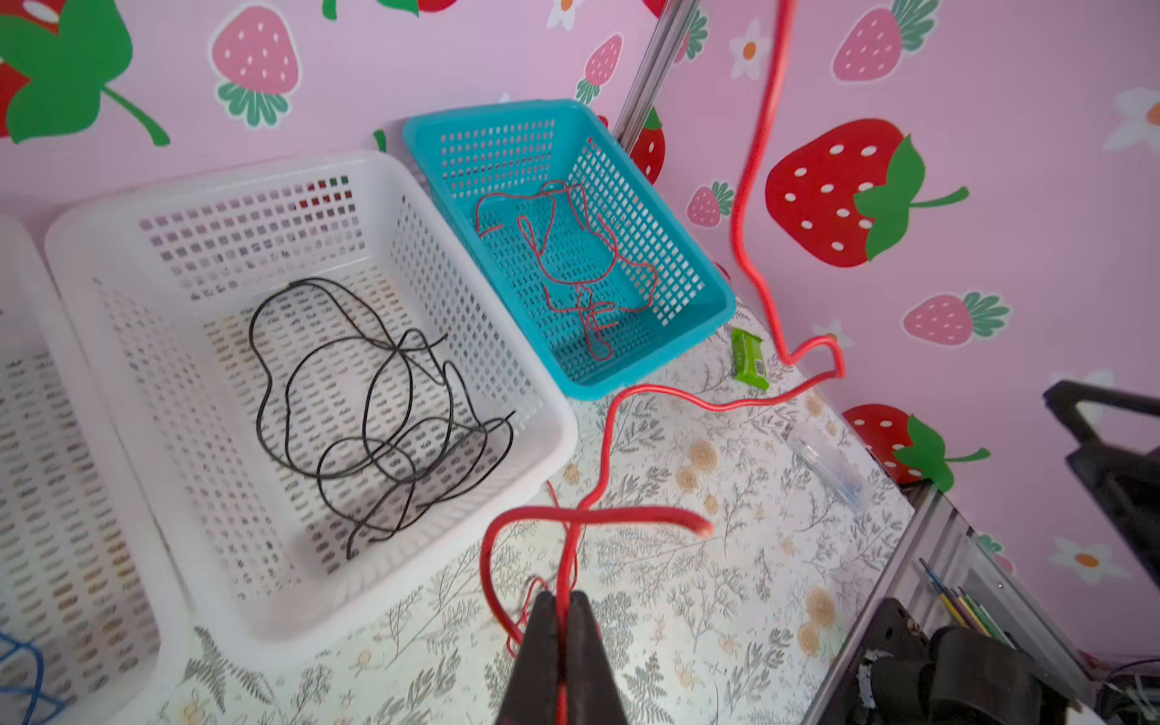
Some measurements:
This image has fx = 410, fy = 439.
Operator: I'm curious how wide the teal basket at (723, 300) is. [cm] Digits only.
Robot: 34.6
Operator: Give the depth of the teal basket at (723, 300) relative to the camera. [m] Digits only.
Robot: 0.461
